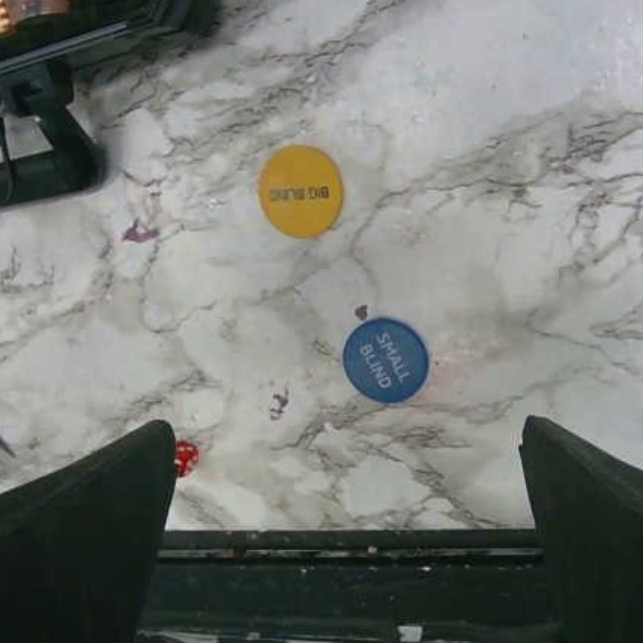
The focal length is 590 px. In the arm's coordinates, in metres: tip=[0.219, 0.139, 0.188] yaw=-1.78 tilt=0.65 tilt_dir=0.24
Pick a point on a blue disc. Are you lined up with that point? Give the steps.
Blue disc: at (385, 353)
Going straight down, the gripper lands at: (467, 301)
Offset right in the image ≈ -0.044 m
Offset up in the image ≈ -0.032 m
Image right, in the arm's axes = (cos(yaw), sin(yaw)) = (cos(-1.78), sin(-1.78)) = (-0.208, -0.978)
Image up, in the arm's axes = (-sin(yaw), cos(yaw)) = (0.978, -0.208)
Move = offset right × image right + offset up × image up = -0.044 × (-0.208, -0.978) + (-0.032) × (0.978, -0.208) = (-0.022, 0.050) m
New position = tip + move = (0.219, 0.139) + (-0.022, 0.050) = (0.197, 0.189) m
Length of the move = √((-0.022)² + 0.050²) = 0.055 m
Lined up (within 0.02 m)? 0.055 ≥ 0.02, so no
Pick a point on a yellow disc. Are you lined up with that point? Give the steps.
Yellow disc: at (301, 187)
Going straight down, the gripper lands at: (467, 301)
Offset right in the image ≈ -0.089 m
Offset up in the image ≈ 0.059 m
Image right, in the arm's axes = (cos(yaw), sin(yaw)) = (cos(-1.78), sin(-1.78)) = (-0.208, -0.978)
Image up, in the arm's axes = (-sin(yaw), cos(yaw)) = (0.978, -0.208)
Move = offset right × image right + offset up × image up = -0.089 × (-0.208, -0.978) + 0.059 × (0.978, -0.208) = (0.076, 0.075) m
New position = tip + move = (0.219, 0.139) + (0.076, 0.075) = (0.295, 0.214) m
Length of the move = √(0.076² + 0.075²) = 0.107 m
Lined up (within 0.02 m)? 0.107 ≥ 0.02, so no
